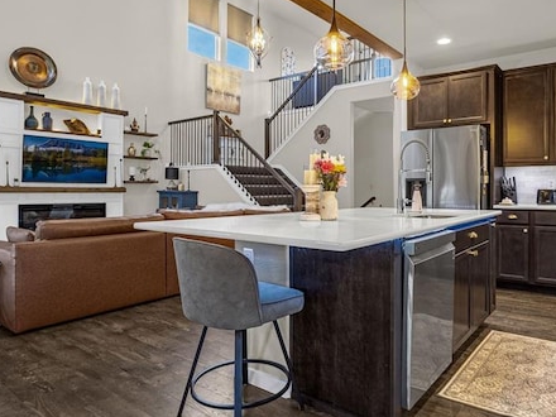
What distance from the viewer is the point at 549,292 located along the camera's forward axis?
4094 mm

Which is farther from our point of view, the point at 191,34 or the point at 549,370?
the point at 191,34

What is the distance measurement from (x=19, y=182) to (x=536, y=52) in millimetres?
7742

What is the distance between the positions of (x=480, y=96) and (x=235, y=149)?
5.89 m

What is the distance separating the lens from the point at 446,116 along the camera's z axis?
15.8 feet

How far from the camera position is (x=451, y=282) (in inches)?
88.1

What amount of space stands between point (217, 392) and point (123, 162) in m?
6.59

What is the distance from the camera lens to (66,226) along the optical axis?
355 centimetres

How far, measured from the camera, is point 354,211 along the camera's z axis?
10.00 ft

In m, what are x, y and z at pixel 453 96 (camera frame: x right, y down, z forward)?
(2.22, -1.42, 4.76)

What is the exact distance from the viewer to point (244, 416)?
81.2 inches

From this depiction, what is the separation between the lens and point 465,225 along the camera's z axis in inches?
99.2

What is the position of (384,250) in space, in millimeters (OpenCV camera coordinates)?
(474, 185, 1728)

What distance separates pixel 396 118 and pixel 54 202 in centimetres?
575

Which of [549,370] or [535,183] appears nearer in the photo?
[549,370]

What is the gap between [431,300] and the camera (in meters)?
2.00

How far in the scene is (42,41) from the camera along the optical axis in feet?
23.2

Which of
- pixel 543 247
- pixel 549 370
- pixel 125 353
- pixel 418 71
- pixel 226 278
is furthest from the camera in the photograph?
pixel 418 71

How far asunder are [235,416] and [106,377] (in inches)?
46.7

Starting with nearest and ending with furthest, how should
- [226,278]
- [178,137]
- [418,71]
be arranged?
1. [226,278]
2. [418,71]
3. [178,137]

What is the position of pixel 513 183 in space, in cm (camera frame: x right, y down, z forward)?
(301, -31, 475)

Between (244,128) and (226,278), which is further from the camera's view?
(244,128)

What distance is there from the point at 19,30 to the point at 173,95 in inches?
110
